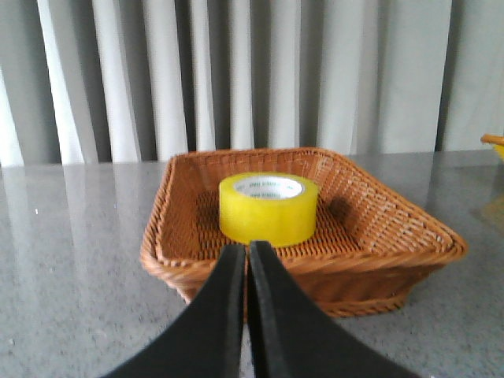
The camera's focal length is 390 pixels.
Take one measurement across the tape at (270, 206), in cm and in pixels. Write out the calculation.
Physical size ≈ 10.5 cm
Edges: (220, 209), (315, 209)
Size in pixels = 315 − 220 = 95 px
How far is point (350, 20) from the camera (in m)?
0.724
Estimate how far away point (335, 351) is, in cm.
6.4
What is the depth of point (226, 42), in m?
0.743
